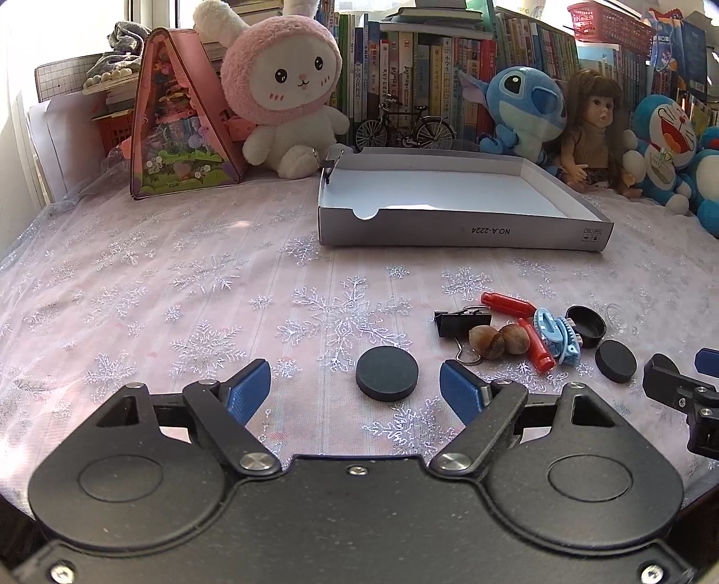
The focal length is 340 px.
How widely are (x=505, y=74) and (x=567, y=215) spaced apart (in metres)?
0.257

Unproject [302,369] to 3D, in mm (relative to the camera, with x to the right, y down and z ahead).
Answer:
(-30, 49, 181)

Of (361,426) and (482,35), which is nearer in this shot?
(361,426)

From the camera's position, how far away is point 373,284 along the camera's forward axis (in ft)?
0.813

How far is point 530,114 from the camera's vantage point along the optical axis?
418 millimetres

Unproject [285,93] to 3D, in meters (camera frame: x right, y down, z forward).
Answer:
(-0.089, -0.235, 0.363)

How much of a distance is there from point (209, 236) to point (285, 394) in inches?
8.06

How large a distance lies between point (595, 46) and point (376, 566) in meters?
0.881

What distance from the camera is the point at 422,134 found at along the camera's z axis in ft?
1.743

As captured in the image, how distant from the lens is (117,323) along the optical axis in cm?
20.2

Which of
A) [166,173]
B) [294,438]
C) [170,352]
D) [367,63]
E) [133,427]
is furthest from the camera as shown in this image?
[367,63]

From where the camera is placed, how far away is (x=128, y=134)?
485mm

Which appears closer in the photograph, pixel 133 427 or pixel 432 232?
pixel 133 427

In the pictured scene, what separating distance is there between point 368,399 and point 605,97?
1.958ft

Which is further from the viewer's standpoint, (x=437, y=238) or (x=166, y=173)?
(x=166, y=173)

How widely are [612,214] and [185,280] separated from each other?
540 mm

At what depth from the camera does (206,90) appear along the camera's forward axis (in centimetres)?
36.8

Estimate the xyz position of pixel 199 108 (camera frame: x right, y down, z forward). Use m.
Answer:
(-0.205, -0.227, 0.359)

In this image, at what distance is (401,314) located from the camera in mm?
221

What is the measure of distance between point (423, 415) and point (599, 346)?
13.5cm

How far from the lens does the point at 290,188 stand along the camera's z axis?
406 mm

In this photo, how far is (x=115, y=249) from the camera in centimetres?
28.9

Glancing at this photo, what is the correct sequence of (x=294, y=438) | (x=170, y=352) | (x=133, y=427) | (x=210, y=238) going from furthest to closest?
(x=210, y=238) > (x=170, y=352) > (x=294, y=438) > (x=133, y=427)
